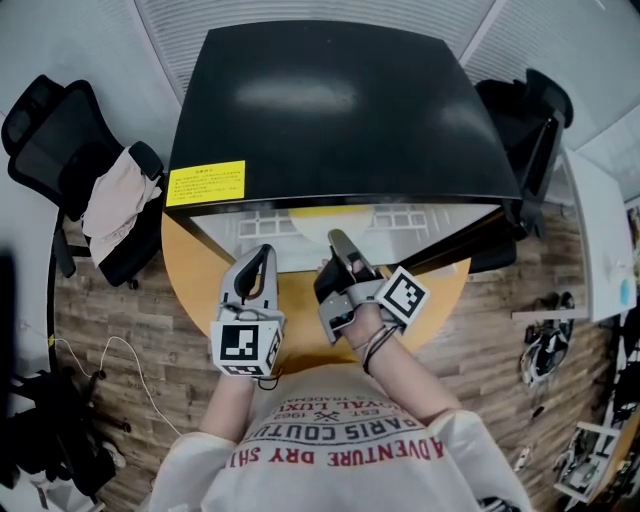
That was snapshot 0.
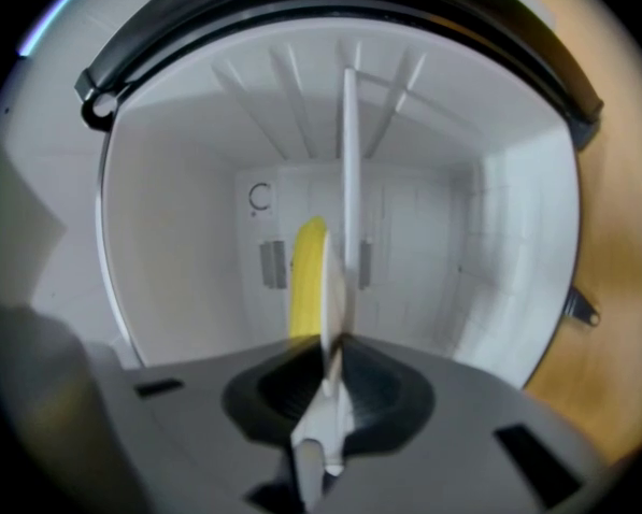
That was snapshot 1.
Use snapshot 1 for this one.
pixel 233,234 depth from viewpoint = 25.2 centimetres.
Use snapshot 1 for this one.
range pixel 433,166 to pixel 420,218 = 8.5 centimetres.
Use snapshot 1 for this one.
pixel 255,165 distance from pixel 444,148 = 26.5 centimetres.
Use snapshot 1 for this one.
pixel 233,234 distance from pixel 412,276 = 31.2 centimetres.
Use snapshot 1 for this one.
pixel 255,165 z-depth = 22.7 centimetres.
